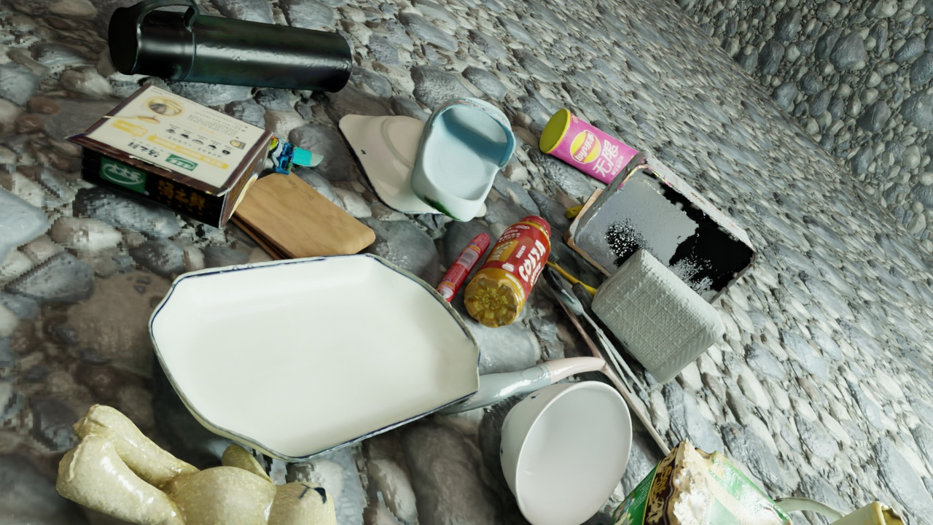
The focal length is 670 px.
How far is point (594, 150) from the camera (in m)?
1.003
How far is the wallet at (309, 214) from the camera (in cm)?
59.7
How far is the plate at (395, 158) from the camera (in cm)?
77.4
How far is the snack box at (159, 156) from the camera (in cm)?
53.6
